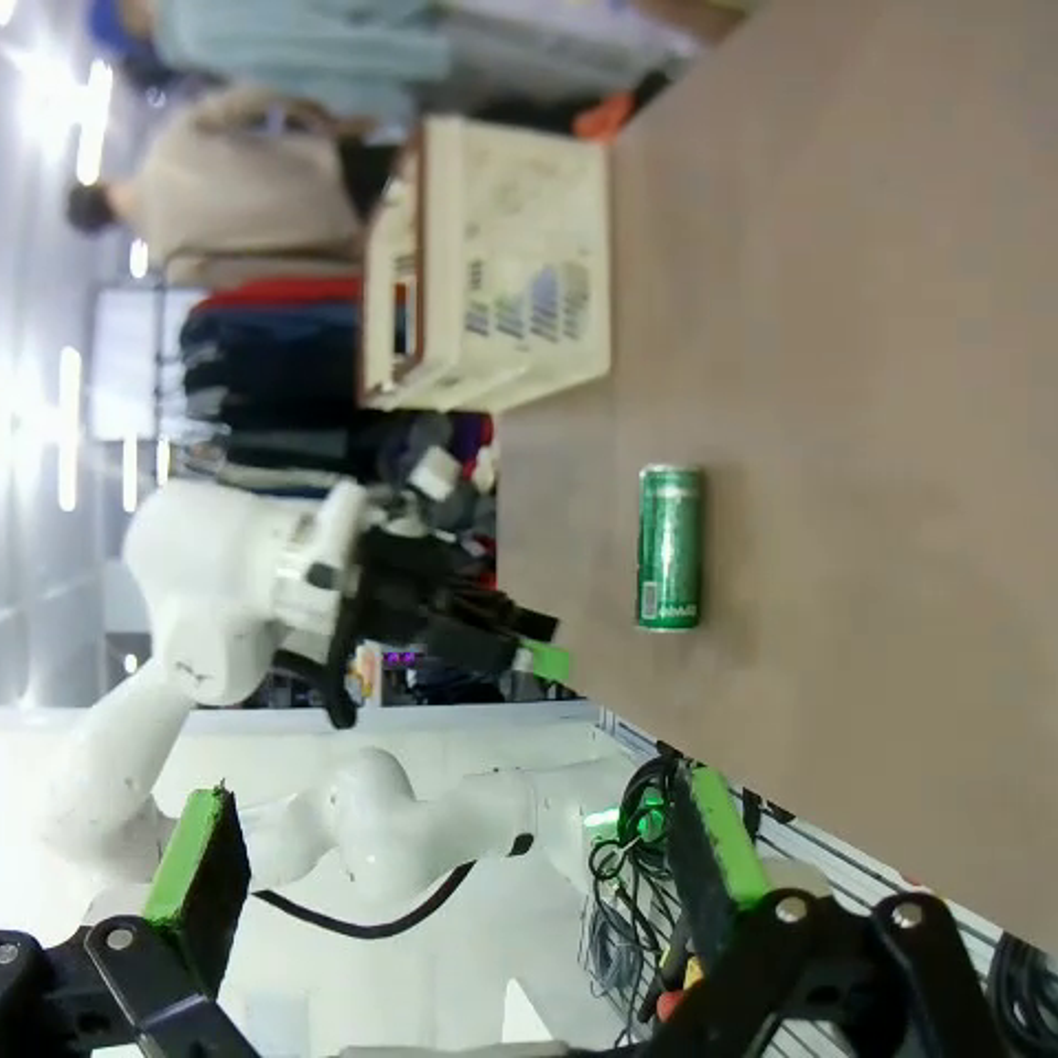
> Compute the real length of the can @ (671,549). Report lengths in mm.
approximately 127mm
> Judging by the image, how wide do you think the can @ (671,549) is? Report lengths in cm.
approximately 5.1cm
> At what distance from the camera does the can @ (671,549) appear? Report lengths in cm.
approximately 60.5cm
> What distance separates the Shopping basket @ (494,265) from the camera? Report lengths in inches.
approximately 28.8in
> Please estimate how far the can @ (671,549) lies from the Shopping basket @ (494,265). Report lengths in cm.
approximately 32.3cm
